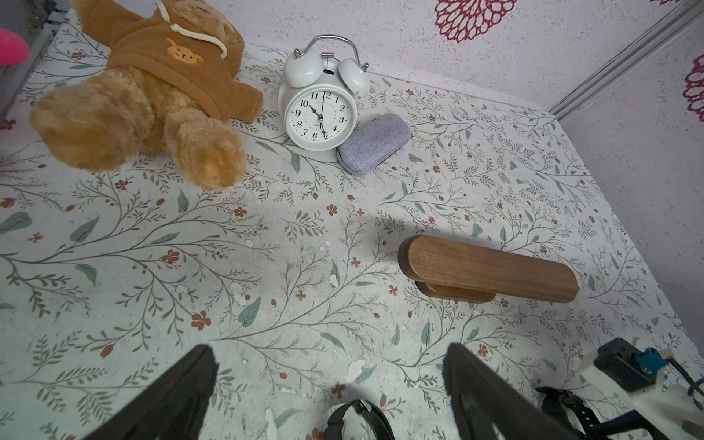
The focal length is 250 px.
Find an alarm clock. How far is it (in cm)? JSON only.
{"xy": [321, 86], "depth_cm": 29.2}
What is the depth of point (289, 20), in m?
0.459
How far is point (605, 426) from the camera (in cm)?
29.0
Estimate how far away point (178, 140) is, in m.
0.224
